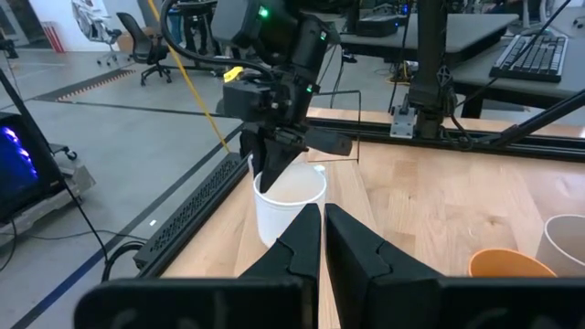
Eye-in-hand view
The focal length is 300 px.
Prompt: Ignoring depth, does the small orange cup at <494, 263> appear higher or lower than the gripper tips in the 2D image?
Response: Lower

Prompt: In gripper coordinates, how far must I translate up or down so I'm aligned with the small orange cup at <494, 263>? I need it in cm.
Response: 15.0 centimeters down

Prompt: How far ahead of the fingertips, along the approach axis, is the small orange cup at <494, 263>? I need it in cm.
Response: 16.6 centimeters

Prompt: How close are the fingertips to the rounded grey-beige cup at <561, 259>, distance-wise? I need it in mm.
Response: 334 millimeters

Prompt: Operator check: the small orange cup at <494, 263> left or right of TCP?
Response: Right

